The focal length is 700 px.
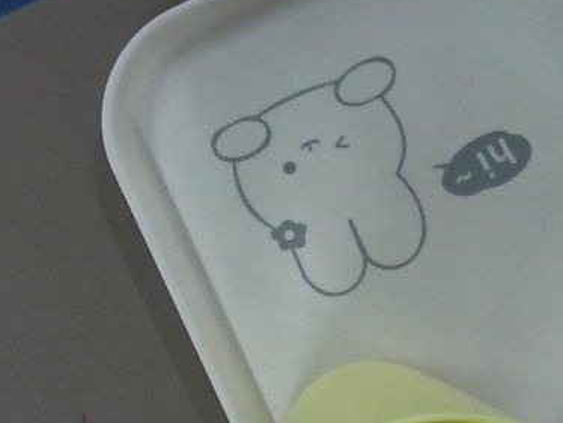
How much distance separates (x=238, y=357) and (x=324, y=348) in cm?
2.7

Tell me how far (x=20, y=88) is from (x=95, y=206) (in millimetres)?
44

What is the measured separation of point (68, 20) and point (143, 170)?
0.052 metres

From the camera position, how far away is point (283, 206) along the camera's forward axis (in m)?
0.219

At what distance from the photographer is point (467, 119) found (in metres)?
0.222

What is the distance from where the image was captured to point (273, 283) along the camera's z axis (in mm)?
220

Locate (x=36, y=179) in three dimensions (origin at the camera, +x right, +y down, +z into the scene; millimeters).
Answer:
(-77, -10, 216)

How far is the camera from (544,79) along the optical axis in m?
0.224

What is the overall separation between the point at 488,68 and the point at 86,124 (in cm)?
12.4

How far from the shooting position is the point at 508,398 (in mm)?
226

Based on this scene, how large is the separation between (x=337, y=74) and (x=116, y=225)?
8.3cm

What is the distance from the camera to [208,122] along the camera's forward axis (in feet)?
0.710

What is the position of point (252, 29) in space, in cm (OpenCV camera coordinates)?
(-0.9, -5.5, 21.6)

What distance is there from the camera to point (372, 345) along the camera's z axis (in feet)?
0.731

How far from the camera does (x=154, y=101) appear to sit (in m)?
0.213

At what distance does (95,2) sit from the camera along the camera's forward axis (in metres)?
0.216

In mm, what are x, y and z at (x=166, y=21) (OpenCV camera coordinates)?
(-34, -55, 205)
